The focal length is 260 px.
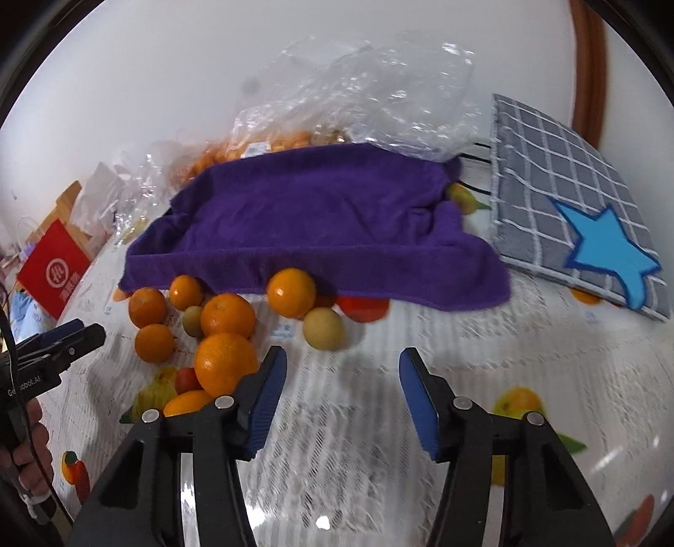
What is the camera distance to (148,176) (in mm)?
342

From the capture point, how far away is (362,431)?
0.419 ft

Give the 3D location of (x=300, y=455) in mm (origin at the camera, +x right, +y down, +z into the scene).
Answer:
(-23, 95, 122)

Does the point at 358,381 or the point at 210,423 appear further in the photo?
the point at 358,381

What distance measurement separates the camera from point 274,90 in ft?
1.15

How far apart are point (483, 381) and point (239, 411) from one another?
0.14 meters

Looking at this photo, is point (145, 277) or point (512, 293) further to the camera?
point (145, 277)

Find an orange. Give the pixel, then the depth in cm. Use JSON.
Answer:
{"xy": [225, 364], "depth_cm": 12.8}

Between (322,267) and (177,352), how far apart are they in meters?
0.14

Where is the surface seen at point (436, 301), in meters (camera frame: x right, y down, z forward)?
(0.064, 0.010, 0.169)

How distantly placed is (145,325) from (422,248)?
235 mm

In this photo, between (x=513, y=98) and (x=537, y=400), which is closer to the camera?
(x=537, y=400)

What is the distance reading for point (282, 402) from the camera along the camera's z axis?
0.477 ft

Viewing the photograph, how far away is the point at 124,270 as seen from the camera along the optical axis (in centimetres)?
23.2

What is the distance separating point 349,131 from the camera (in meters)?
0.33

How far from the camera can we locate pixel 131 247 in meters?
0.23

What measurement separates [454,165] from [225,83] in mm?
471

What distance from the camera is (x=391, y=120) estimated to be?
0.29 metres
